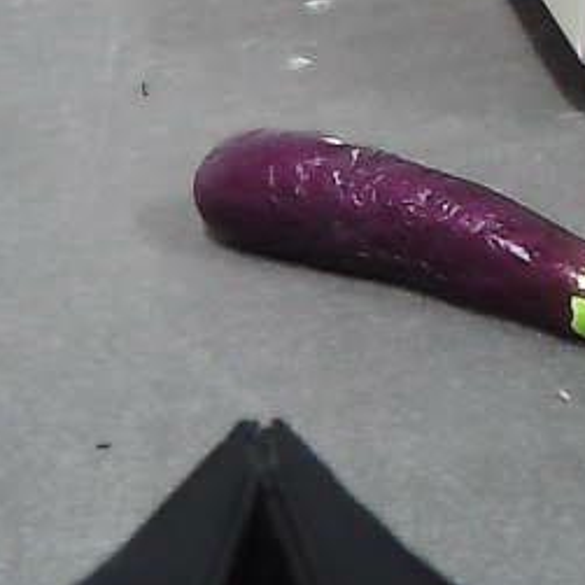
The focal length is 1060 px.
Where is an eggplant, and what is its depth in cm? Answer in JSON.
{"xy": [313, 199], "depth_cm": 35.0}
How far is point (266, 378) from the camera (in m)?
0.324
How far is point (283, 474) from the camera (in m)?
0.112
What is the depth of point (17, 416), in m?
0.321
